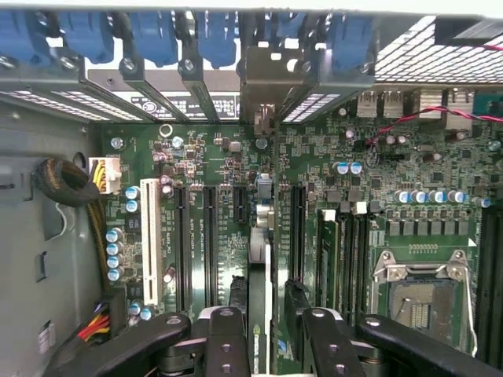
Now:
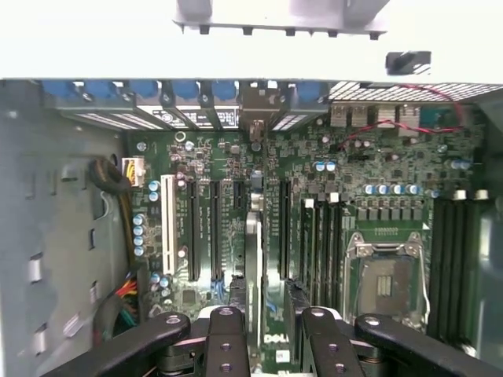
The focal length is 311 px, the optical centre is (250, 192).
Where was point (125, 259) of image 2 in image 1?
[97, 284]
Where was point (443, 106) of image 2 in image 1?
[502, 90]
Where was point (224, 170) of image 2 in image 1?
[221, 172]
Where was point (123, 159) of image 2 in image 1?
[91, 159]
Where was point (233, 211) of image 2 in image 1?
[233, 225]
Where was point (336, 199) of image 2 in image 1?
[364, 210]
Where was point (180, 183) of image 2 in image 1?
[165, 189]
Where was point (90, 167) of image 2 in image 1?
[37, 170]
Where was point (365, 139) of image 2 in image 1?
[398, 134]
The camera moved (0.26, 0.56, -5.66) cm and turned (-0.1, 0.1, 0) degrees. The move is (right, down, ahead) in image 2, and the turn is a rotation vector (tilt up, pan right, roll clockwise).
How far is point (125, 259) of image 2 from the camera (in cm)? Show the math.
Same point in image 1: (97, 284)
Lens distortion: small
Without the rotation = (97, 284) rotated by (0.1, -0.1, 0) degrees = (96, 283)
Shift in x = 96 - 125 = -29 px
Pixels from centre = 96 - 250 = -154 px
Depth = (focal length * move right - pixels from centre * move ahead) / shift = (311 * 0.26 - (-154) * (-5.66)) / (-29) = (80.86 - 871.64) / (-29) = -790.78 / (-29) = 27.3 cm
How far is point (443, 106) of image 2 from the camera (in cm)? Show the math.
Same point in image 1: (502, 90)
Lens distortion: small
Without the rotation = (502, 90) rotated by (0.1, -0.1, 0) degrees = (501, 90)
Shift in x = 501 - 443 = 58 px
Pixels from centre = 501 - 250 = 251 px
Depth = (focal length * move right - pixels from centre * move ahead) / shift = (311 * 0.26 - 251 * (-5.66)) / 58 = (80.86 - (-1420.66)) / 58 = 1501.52 / 58 = 25.9 cm
